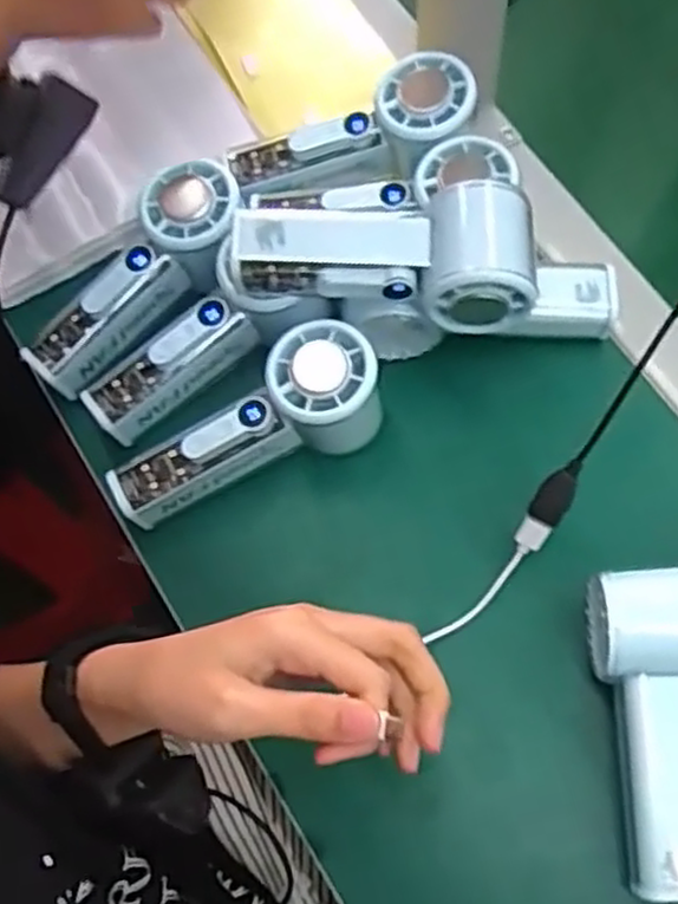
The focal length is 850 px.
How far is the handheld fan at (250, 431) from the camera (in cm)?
46.0
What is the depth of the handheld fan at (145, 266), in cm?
48.1
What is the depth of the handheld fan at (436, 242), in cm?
43.2
